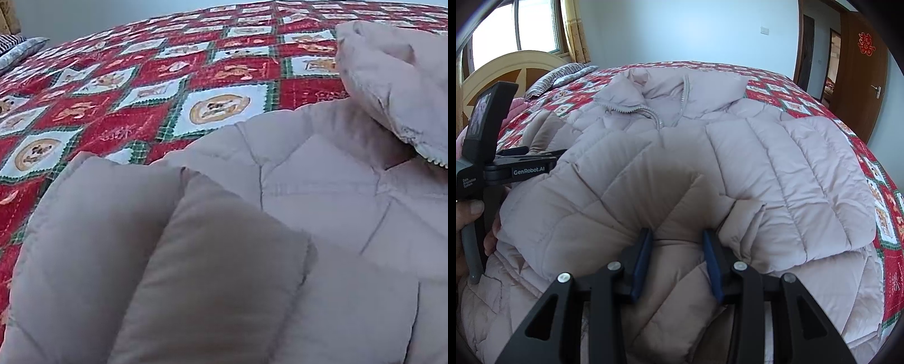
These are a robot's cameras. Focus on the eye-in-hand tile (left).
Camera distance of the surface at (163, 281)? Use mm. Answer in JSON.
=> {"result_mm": 101}
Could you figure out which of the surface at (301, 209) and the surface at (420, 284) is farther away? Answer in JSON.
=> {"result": "surface at (301, 209)"}
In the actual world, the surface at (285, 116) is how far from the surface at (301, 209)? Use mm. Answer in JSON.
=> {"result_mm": 83}
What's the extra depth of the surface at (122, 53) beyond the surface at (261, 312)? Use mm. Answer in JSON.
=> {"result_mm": 534}
